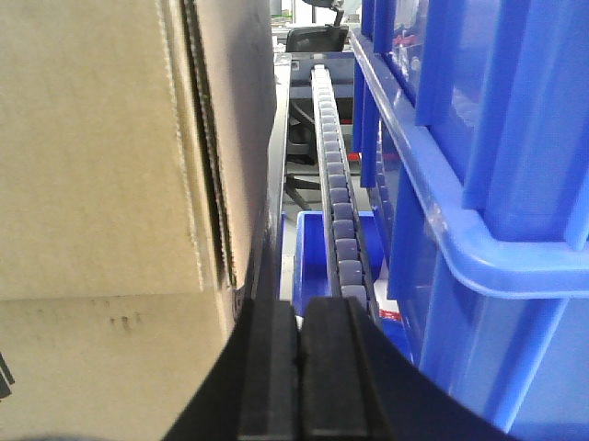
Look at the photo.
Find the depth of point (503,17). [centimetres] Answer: 16.8 centimetres
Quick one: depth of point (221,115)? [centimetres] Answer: 18.1 centimetres
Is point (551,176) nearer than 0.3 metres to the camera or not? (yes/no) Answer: Yes
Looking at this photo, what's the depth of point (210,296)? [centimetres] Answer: 20.7 centimetres
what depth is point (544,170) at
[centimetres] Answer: 17.5 centimetres
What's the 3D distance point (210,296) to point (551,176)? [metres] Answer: 0.150 metres
